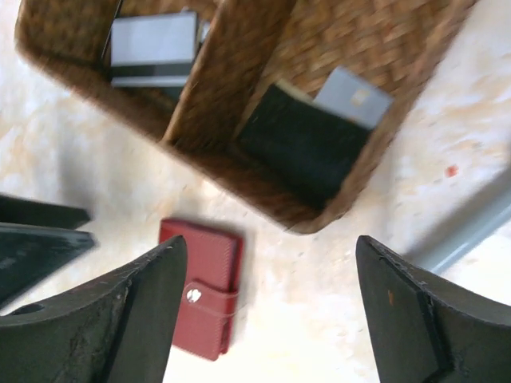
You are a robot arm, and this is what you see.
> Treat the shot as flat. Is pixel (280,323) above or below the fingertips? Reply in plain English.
In the shot, pixel (280,323) is below the fingertips.
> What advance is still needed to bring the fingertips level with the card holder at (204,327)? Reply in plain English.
Along the tool axis, the card holder at (204,327) sits beyond the tool tip by 0.018 metres.
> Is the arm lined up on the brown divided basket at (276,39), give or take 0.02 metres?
yes
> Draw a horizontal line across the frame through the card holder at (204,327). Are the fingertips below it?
No.
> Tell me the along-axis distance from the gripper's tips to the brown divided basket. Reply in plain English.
Ignoring sideways offset, the brown divided basket is ahead of the fingertips along the gripper's pointing direction by 0.169 metres.
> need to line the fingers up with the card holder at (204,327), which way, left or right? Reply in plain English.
Relative to the gripper, the card holder at (204,327) is on the left.
